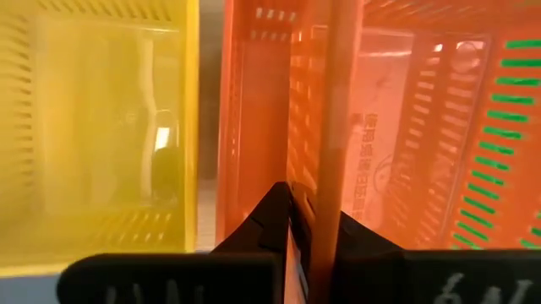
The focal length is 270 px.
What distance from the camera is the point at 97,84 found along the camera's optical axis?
193mm

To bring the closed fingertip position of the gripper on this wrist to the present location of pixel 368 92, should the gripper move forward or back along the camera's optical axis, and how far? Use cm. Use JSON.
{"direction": "forward", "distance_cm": 7.5}

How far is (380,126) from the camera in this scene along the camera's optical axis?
0.627ft

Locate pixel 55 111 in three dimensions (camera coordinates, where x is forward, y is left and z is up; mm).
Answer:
(186, 147, 28)

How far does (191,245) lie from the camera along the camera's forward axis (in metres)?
0.158

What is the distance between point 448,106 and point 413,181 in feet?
0.187

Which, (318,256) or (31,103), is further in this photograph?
(31,103)

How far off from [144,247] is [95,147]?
86 millimetres

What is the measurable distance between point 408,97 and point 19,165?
0.837 feet

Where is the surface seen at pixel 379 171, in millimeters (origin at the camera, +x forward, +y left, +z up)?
(197, -79, -14)

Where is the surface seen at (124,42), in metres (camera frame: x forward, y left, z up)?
(0.191, 0.102, 0.077)

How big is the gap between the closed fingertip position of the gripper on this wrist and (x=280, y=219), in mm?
36

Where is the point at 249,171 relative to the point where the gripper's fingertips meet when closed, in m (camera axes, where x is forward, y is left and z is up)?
(0.081, 0.024, 0.005)

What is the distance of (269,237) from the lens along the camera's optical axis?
0.064 meters

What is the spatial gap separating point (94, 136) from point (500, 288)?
22.5cm

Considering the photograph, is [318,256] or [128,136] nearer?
[318,256]

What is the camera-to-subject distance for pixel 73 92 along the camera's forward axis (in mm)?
190

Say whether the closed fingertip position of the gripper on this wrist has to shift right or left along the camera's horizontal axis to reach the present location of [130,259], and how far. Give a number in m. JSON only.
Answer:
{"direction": "left", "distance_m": 0.028}

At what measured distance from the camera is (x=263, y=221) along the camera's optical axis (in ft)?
0.238

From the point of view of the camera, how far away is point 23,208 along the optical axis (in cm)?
17.0

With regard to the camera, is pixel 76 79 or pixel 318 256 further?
pixel 76 79

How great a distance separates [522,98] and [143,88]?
249 mm

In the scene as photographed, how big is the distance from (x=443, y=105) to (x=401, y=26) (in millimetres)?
62

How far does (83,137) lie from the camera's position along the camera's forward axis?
0.195 metres

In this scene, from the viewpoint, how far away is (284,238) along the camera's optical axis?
65 millimetres
